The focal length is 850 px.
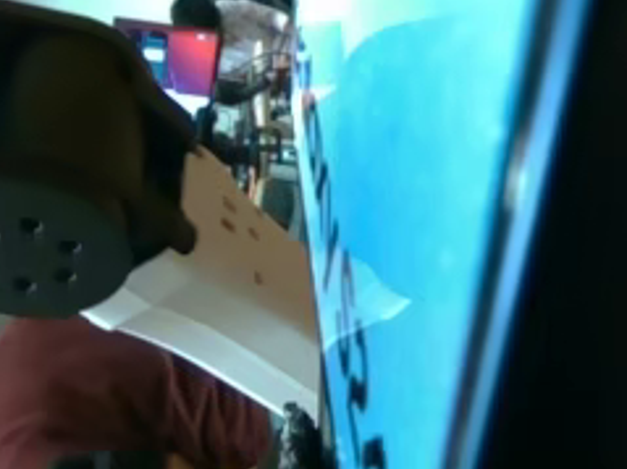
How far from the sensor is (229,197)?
324 millimetres

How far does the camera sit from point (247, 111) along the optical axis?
285.9 cm

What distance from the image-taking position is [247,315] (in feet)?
1.042

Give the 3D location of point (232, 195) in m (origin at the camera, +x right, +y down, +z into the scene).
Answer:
(-0.030, -0.015, 0.327)

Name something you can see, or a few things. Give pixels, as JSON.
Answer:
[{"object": "screen", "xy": [423, 90]}]

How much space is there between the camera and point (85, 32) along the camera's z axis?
0.297 meters

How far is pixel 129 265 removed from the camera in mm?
273

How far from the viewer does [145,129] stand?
0.298 meters

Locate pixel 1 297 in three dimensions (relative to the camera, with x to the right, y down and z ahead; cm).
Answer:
(-9.8, 1.9, 27.9)

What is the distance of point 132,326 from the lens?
12.05 inches

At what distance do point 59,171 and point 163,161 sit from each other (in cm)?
5.2

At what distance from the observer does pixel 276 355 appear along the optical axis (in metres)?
0.335
